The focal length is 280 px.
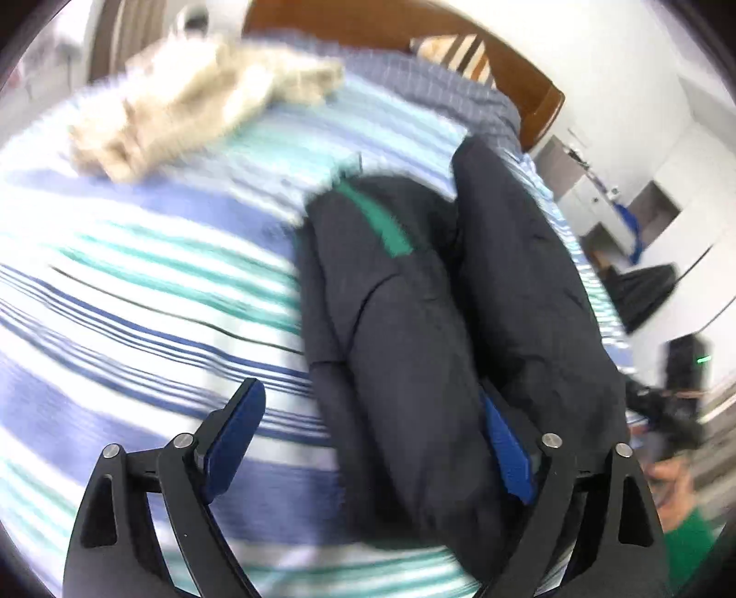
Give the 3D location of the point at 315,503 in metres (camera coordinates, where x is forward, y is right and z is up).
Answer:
(0.144, -0.031, -0.123)

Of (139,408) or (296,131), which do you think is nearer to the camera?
(139,408)

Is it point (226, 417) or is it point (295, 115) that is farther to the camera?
point (295, 115)

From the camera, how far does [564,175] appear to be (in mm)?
1288

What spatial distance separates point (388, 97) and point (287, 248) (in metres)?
0.898

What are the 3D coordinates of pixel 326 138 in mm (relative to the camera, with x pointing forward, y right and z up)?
(428, -67, 289)

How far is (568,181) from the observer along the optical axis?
125.3cm

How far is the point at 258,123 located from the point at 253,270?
12.70 inches

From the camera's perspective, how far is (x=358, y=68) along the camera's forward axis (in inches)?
35.58

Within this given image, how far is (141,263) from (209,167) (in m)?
0.157

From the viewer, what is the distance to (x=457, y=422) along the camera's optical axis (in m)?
0.092

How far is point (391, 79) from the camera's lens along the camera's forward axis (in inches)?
35.77

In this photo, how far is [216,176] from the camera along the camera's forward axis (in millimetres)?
264

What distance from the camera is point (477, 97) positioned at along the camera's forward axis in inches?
38.21

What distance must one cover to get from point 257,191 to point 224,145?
119 mm

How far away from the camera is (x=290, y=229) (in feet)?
0.871

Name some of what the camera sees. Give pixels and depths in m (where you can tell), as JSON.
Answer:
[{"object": "wooden headboard", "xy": [529, 78]}, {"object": "dark navy puffy jacket", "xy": [460, 299]}, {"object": "cream fluffy garment", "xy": [193, 106]}, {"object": "striped bed sheet", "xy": [138, 276], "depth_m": 0.169}]
